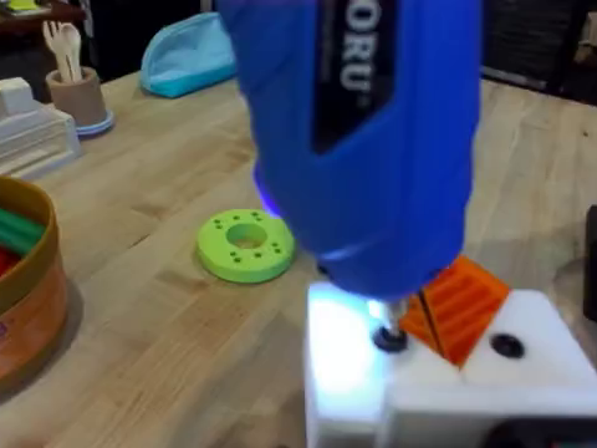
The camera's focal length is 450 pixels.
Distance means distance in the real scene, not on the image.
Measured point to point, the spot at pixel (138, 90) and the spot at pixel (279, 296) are 47.5 cm apart.
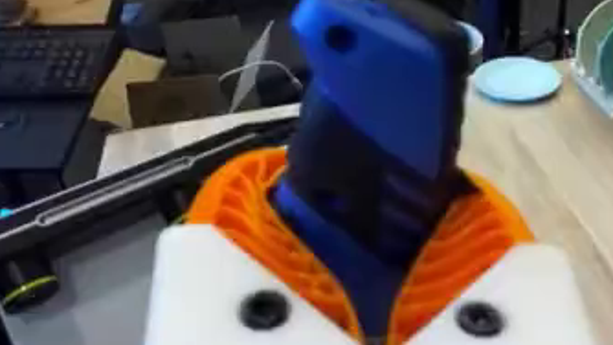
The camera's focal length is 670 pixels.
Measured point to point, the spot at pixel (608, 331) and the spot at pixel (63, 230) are 45.3 cm apart.
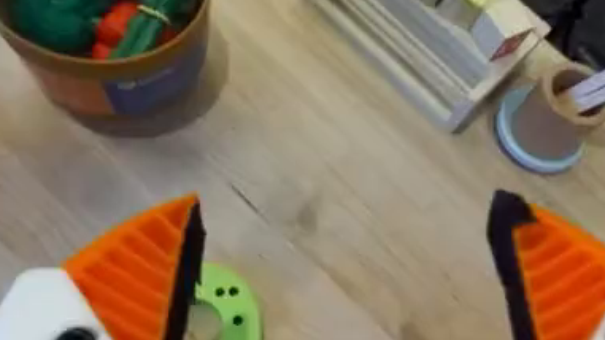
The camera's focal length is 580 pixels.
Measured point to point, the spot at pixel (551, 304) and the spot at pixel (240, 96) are 36.2 cm apart.
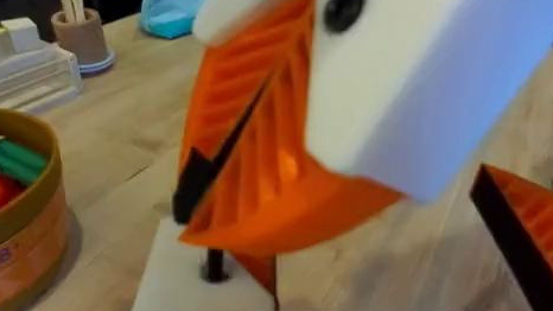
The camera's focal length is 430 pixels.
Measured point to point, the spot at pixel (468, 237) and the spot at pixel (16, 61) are 50.9 cm apart.
